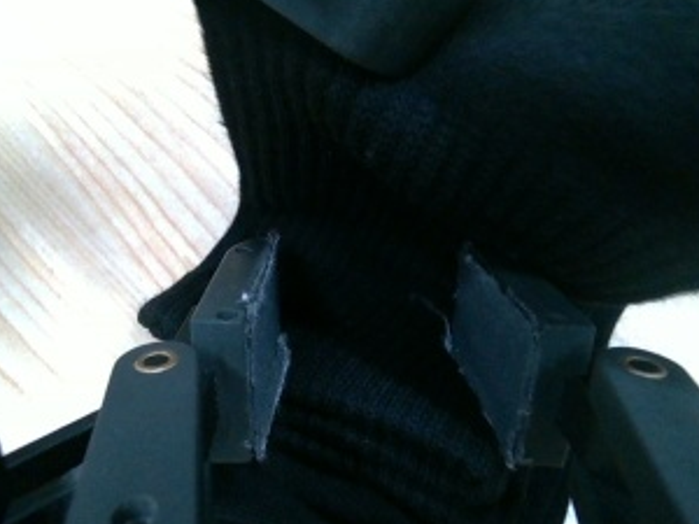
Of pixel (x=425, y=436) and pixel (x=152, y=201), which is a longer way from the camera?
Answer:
pixel (x=152, y=201)
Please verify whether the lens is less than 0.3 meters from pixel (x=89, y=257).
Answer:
yes
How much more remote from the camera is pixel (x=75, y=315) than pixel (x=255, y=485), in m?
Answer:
0.038
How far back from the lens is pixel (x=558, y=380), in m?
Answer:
0.067
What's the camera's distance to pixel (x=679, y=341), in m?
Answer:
0.119
